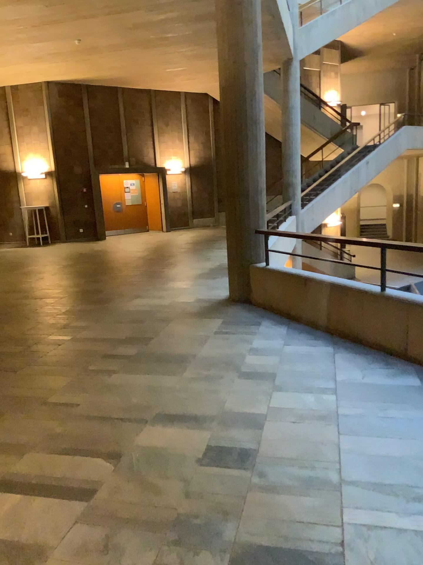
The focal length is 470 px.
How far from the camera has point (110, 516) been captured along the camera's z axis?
2207mm

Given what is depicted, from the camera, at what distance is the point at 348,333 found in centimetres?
447

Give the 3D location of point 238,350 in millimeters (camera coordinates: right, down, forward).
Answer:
(252, 686, 4309)

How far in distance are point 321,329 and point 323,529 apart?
2.88 meters

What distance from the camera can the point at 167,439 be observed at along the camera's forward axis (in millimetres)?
2861

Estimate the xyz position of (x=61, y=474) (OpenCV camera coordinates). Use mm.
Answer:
(-814, 1082, 2559)

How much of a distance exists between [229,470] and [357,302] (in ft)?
7.79

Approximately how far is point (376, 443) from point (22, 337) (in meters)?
3.73

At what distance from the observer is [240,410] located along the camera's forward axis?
125 inches

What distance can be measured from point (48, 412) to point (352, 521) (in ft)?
7.09

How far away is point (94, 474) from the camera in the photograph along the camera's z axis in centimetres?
254

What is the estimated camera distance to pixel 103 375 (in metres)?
3.89

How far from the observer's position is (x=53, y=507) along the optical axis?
7.52ft

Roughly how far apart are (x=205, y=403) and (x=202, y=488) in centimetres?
93

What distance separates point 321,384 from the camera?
11.5 ft

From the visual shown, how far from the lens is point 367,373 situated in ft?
12.1

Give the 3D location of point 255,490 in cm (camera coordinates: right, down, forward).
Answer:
(23, 107, 234)
